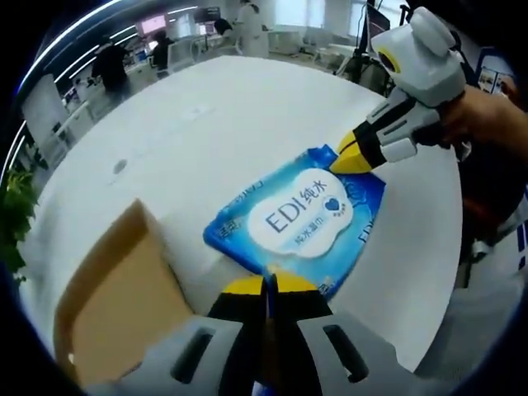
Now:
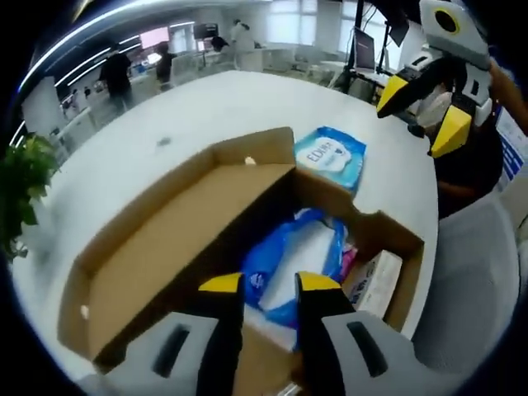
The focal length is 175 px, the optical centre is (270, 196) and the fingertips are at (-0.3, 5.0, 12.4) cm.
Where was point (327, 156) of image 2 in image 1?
[306, 217]
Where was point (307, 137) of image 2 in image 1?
[284, 168]
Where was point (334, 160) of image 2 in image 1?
[318, 229]
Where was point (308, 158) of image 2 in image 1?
[269, 224]
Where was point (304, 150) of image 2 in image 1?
[267, 201]
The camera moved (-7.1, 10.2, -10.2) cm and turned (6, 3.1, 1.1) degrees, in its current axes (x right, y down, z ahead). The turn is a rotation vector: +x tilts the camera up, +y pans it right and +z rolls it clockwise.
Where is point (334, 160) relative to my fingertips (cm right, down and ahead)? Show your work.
Match in image 1: (318, 229)
Lens distortion: small
Without the rotation = (318, 229) rotated by (-6, -3.1, -1.1) degrees = (310, 247)
Disparity in y = 247 - 160 = 87 px
Pixels from centre = 247 - 196 = 51 px
Depth = (focal length * move down - pixels from centre * move ahead) / disparity = (175 * 10.2 - 51 * (-10.2)) / 87 = (1785 - (-520.2)) / 87 = 2305.2 / 87 = 26.5 cm
Right of the camera ≈ 10.3 cm
Down from the camera ≈ -5.8 cm
From the fingertips = (right, down, depth) - fingertips = (10.3, -5.8, 26.5) - (-0.3, 5.0, 12.4) = (10.6, -10.8, 14.1) cm
Would closing now pinch that exact spot? no
